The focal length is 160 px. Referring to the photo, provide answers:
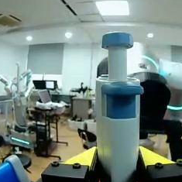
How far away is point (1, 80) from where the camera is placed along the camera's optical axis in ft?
8.143

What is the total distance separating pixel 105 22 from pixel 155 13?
3.971 feet

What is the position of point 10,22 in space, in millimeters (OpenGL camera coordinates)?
(-2159, 1720, -3658)

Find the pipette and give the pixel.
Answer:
[117, 149]

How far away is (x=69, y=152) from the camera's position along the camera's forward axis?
8.497ft

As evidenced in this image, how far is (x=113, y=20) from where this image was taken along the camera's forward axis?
3.580 metres

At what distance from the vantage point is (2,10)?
2868 mm

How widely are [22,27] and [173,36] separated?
422.9 centimetres

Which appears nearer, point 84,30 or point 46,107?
point 46,107

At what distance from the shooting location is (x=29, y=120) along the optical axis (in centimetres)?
326.8

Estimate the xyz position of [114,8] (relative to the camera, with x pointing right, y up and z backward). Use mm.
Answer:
(407, 1590, -2883)

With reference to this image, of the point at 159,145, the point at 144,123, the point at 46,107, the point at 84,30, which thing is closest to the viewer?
the point at 144,123

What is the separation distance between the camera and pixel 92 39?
203.87 inches

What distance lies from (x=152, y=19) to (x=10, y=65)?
191.11 inches

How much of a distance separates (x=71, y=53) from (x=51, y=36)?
104.5 centimetres

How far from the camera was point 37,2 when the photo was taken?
271.2cm

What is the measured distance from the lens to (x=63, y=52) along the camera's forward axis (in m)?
5.791

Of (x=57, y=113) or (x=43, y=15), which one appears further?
(x=43, y=15)
